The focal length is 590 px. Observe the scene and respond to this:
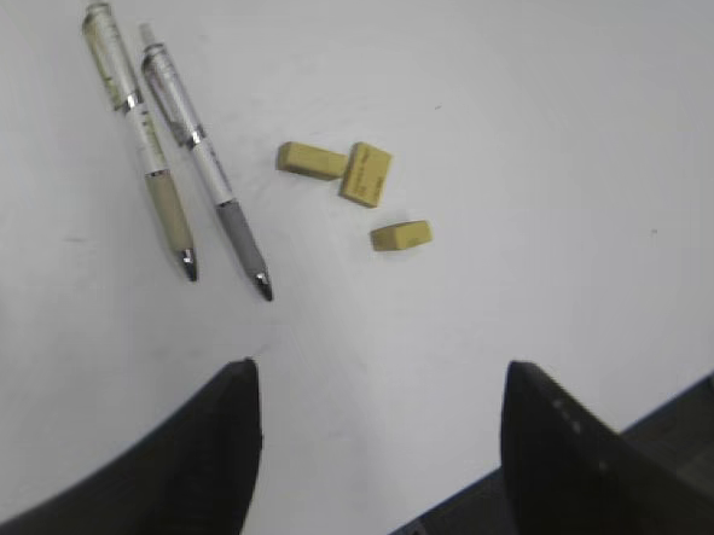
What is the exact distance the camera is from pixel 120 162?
11.18 inches

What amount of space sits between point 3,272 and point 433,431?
23.9 cm

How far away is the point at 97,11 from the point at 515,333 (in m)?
0.29

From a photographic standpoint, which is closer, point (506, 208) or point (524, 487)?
point (524, 487)

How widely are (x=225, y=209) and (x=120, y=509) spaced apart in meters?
0.23

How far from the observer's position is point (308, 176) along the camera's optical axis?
32.3 centimetres

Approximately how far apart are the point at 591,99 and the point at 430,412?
0.24 m

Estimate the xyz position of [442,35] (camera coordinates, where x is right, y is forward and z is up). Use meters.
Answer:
(0.053, 0.363, 0.144)

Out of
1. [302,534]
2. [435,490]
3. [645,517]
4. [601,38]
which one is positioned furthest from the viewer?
[601,38]

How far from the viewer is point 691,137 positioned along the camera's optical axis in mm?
457

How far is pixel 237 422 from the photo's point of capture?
0.338 ft

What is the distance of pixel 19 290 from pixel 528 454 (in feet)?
0.79

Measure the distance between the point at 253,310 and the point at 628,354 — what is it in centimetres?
27.4

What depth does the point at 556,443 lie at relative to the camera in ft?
0.30

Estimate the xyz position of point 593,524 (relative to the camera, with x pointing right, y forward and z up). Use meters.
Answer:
(0.030, 0.077, -0.033)

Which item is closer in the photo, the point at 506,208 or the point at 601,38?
the point at 506,208

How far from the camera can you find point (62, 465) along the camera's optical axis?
0.27m

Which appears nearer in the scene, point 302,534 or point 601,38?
point 302,534

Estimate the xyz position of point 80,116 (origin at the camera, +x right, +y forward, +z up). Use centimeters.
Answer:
(-12.8, 27.7, 7.0)

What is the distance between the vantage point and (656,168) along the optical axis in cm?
44.0

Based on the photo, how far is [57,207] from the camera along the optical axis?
273 millimetres

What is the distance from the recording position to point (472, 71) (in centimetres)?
37.2

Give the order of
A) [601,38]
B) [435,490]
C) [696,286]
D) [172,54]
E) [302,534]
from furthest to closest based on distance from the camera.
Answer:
[696,286] > [601,38] > [435,490] > [302,534] > [172,54]
